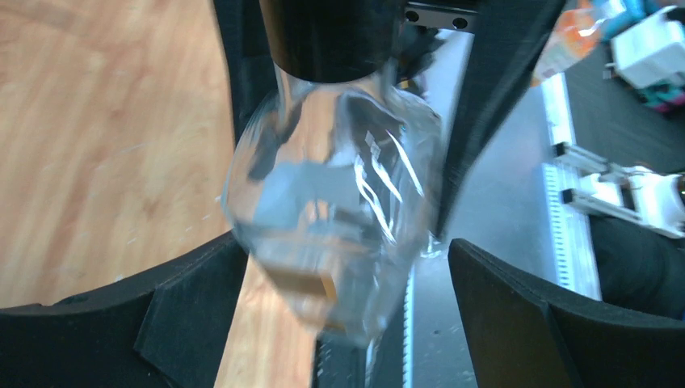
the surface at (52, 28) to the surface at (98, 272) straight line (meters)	0.27
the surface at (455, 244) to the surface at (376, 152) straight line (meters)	0.06
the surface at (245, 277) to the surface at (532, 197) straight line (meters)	0.57
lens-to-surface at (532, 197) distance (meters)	0.68
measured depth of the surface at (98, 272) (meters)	0.33
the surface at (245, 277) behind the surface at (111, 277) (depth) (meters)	0.06
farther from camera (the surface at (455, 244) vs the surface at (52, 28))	surface at (52, 28)
